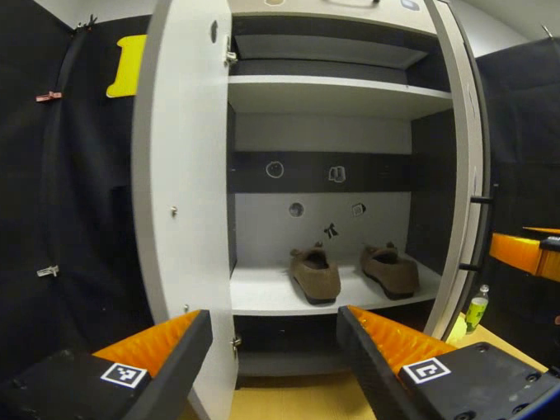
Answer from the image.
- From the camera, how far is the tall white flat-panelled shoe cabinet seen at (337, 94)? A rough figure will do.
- 45 cm, roughly.
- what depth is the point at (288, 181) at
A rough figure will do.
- Estimated at 68 cm.
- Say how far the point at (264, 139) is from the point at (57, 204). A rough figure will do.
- Roughly 80 cm.
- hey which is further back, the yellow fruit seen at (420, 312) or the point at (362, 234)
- The camera can't see the yellow fruit from here.
